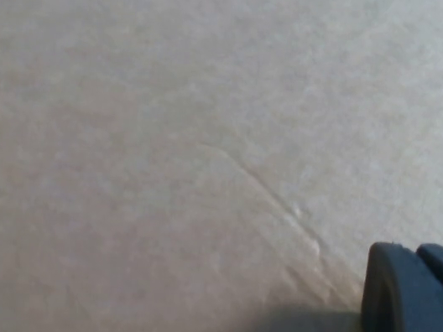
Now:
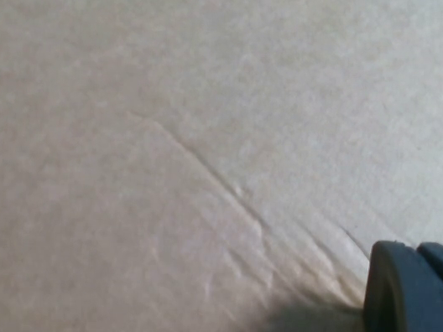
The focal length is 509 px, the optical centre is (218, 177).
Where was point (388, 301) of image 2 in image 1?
on the gripper
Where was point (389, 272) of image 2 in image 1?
on the gripper
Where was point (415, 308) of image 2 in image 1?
on the gripper
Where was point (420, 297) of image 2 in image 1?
on the gripper
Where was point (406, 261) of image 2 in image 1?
on the gripper
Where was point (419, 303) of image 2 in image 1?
on the gripper
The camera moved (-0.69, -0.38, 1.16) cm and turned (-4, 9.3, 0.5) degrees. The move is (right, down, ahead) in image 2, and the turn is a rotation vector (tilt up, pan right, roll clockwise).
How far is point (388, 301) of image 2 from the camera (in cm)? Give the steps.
In image 1: it moves with the camera, so can't triangulate
Depth by eye ≈ 8.6 cm
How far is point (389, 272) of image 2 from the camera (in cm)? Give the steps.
In image 1: it moves with the camera, so can't triangulate
Depth by eye ≈ 9.9 cm
